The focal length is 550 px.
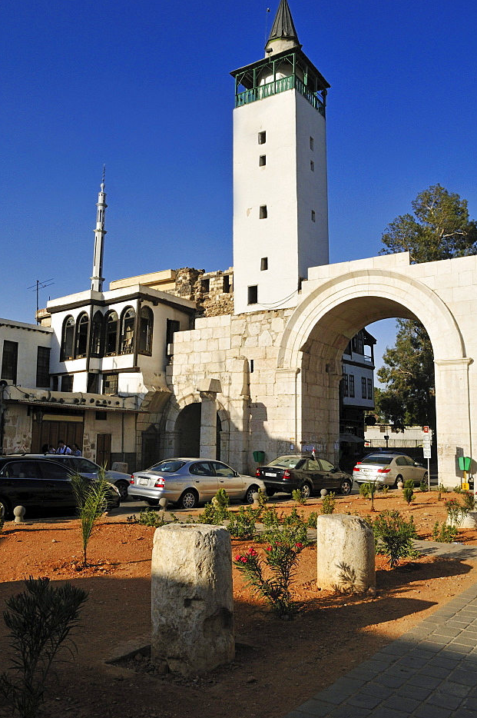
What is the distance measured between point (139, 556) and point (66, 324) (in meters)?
23.2

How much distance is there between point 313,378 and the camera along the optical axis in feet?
85.3

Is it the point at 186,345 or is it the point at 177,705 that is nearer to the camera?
the point at 177,705

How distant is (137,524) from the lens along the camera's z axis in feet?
38.4

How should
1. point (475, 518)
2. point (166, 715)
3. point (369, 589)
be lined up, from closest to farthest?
point (166, 715), point (369, 589), point (475, 518)

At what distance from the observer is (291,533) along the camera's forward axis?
25.3 feet

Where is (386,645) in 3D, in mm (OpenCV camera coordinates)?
(1343, 2593, 5080)

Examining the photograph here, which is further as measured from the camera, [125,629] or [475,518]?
[475,518]

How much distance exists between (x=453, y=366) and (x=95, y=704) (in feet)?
64.8

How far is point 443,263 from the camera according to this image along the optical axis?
2201 centimetres

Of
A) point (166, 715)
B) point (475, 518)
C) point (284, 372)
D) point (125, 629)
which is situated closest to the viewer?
point (166, 715)

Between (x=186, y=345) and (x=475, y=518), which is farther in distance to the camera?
(x=186, y=345)

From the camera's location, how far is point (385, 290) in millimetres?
23329

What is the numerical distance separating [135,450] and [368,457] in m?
11.0

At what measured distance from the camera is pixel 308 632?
5519 mm

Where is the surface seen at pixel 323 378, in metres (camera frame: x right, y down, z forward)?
(4.15, 0.95, 27.10)

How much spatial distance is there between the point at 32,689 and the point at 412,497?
46.0ft

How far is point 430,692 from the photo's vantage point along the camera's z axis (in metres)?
4.11

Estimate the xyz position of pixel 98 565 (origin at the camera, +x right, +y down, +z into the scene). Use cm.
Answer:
(-209, 308, 829)

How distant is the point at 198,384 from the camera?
26047mm

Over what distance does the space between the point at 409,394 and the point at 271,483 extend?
20.6 meters

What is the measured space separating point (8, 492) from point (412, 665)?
10.8 m

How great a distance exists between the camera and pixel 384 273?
76.5ft
